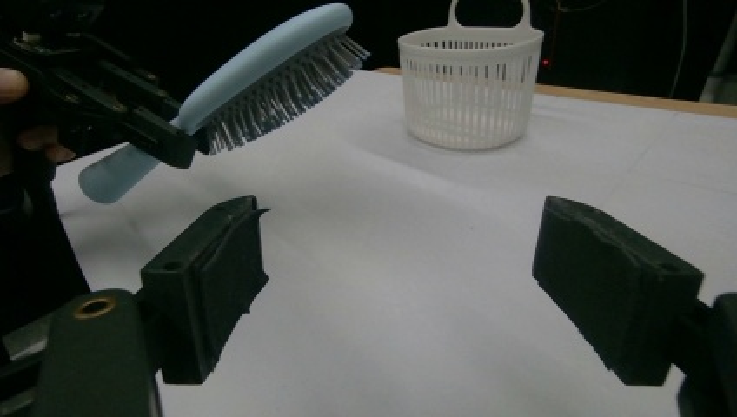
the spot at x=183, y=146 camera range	22.8 cm
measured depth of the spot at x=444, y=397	16.4 cm
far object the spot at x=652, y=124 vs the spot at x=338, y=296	The spot at x=652, y=124
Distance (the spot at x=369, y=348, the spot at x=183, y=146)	16.1 cm
